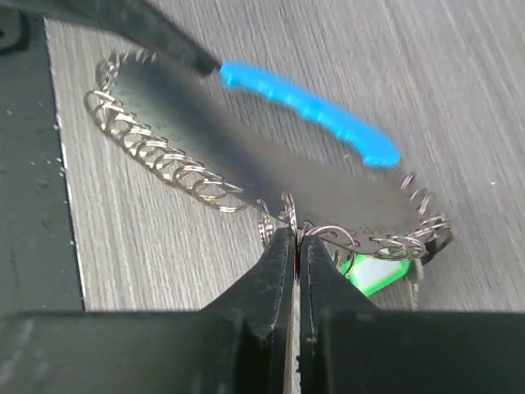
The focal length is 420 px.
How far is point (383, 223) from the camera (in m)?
0.184
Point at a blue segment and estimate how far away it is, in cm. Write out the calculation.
Position in the image: (379, 151)
Opposite edges: (224, 64), (399, 162)
Apparent size = sqrt((399 - 224)^2 + (162 - 64)^2) = 201 px
Real size: about 11.7 cm
Depth = focal length * real size / apparent size = 420 * 11.7 / 201 = 24.4 cm
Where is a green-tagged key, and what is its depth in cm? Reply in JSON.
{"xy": [371, 274], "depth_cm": 20.1}
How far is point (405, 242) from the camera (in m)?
0.175
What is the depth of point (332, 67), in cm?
26.0
